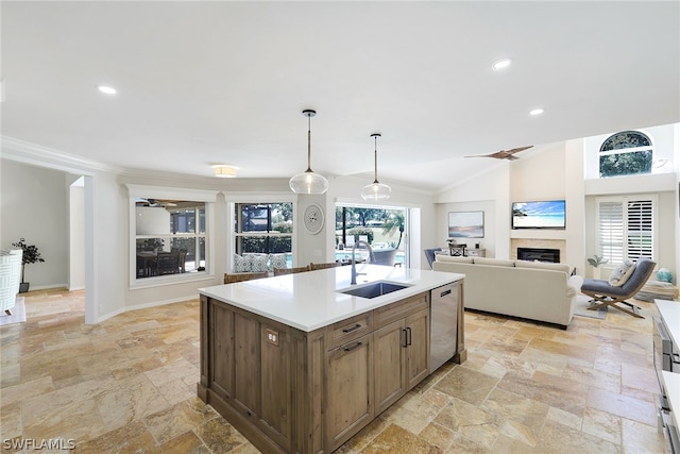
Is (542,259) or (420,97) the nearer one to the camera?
(420,97)

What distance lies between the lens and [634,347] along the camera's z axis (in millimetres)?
3330

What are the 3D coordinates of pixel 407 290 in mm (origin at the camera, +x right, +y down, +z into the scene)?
(542, 512, 2393)

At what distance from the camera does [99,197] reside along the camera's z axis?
436 cm

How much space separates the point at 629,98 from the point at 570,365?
243 centimetres

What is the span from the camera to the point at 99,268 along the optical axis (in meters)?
4.32

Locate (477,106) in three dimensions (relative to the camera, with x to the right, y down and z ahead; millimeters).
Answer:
(1080, -942, 2340)

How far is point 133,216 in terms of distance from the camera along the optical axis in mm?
4930

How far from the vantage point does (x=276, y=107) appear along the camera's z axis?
233 centimetres

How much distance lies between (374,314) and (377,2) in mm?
1736

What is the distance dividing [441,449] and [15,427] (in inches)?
114

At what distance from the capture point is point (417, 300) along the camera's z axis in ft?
8.13

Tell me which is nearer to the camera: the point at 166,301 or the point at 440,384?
the point at 440,384

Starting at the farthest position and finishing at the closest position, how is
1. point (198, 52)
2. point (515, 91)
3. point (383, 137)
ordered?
1. point (383, 137)
2. point (515, 91)
3. point (198, 52)

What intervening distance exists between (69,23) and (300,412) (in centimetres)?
219

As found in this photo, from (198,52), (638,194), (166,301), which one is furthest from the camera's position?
(638,194)

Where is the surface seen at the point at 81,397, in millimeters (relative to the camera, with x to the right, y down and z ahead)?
(-2126, 1397, 2449)

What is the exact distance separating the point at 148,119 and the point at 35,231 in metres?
6.30

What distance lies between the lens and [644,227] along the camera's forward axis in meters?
6.41

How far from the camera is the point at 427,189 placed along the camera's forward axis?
28.3 ft

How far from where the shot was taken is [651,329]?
12.7 ft

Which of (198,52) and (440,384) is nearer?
(198,52)

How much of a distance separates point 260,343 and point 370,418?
910 mm
